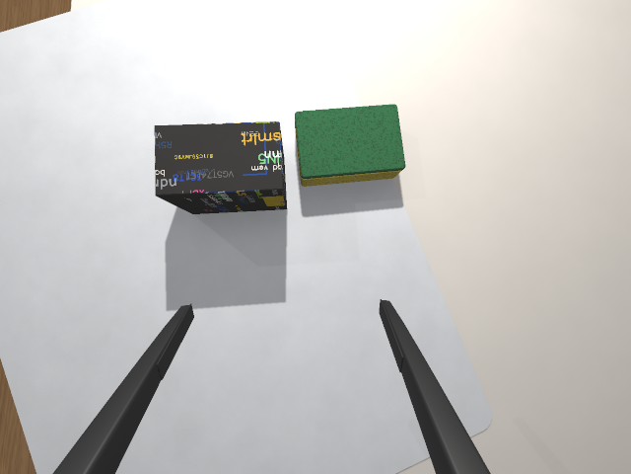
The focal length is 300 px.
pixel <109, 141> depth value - 0.315 m
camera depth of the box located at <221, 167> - 0.234 m
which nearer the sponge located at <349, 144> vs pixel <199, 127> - pixel <199, 127>
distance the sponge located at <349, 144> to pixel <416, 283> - 0.161 m
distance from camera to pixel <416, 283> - 0.319 m
